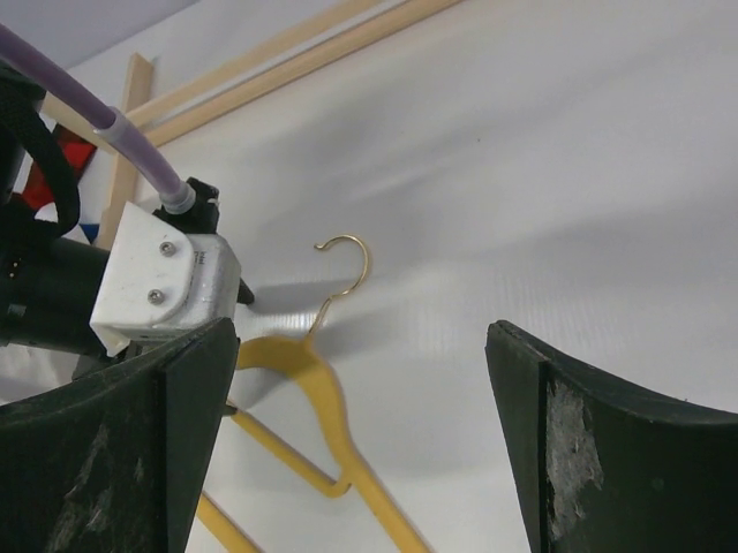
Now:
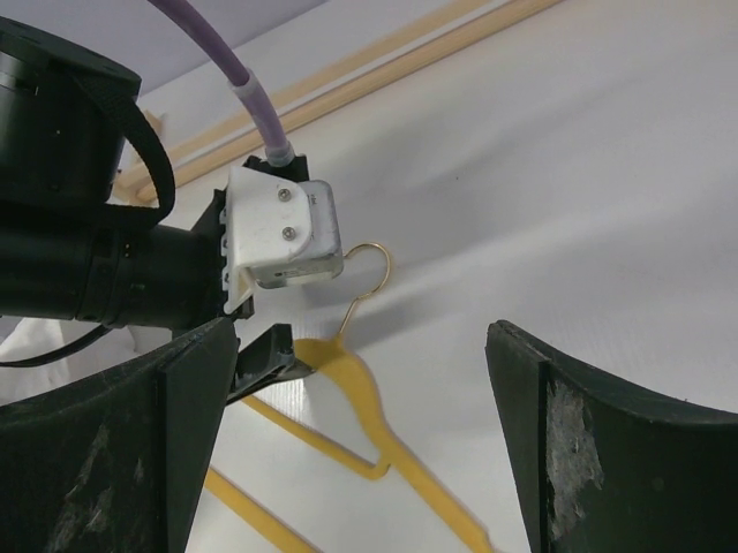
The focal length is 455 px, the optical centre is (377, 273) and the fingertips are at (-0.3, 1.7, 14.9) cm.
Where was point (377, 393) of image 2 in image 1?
[344, 405]
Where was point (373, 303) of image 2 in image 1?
[346, 303]
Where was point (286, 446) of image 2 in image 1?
[251, 454]
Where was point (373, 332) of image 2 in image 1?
[344, 337]
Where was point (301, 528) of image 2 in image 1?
[253, 533]
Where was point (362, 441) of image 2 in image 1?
[325, 456]
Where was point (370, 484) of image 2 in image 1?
[330, 502]
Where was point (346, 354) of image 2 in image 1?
[315, 359]
